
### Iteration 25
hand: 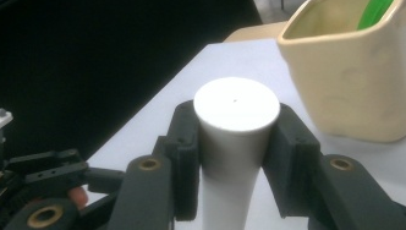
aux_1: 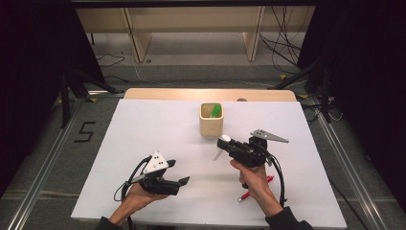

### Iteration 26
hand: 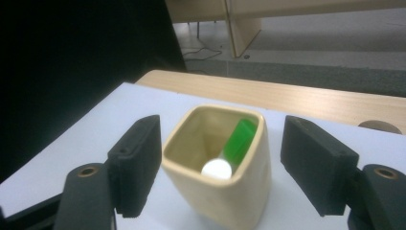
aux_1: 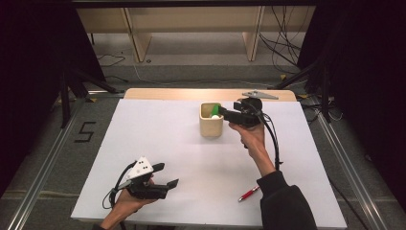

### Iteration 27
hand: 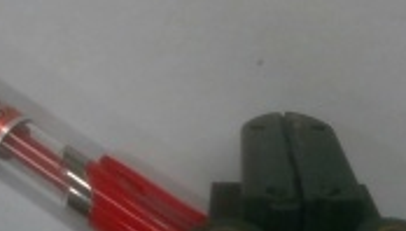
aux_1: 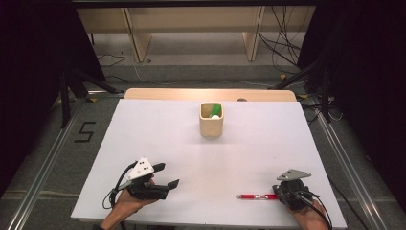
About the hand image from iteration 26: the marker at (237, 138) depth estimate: 7.6 inches
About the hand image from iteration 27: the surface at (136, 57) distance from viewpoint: 4.9 inches
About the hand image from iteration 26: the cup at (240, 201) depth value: 6.8 inches
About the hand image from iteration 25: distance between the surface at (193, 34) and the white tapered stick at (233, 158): 55.1 inches
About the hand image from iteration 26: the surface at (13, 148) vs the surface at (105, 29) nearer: the surface at (13, 148)
